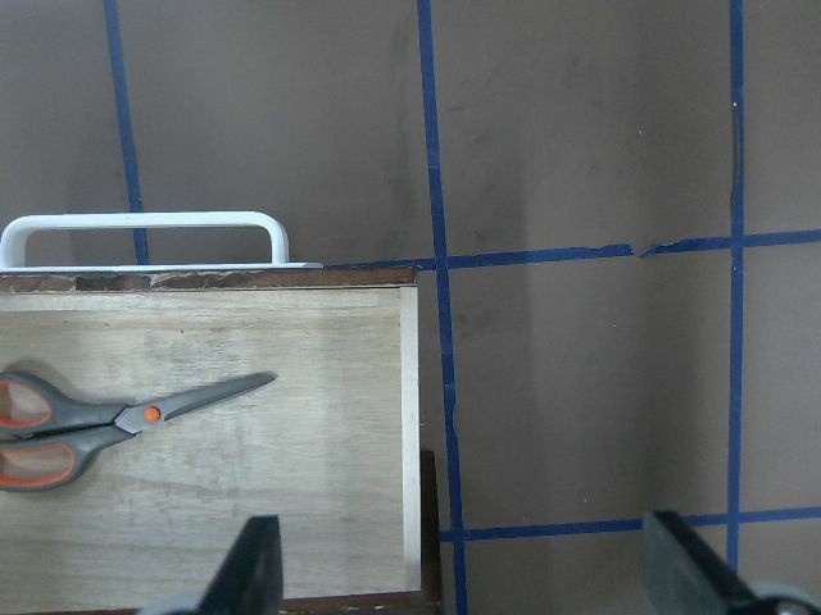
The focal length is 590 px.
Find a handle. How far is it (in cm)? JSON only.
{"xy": [39, 464], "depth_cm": 38.3}
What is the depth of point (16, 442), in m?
0.378
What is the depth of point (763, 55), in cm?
45.6
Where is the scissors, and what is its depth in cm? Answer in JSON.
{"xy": [60, 432], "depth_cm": 37.8}
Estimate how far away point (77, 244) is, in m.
0.489
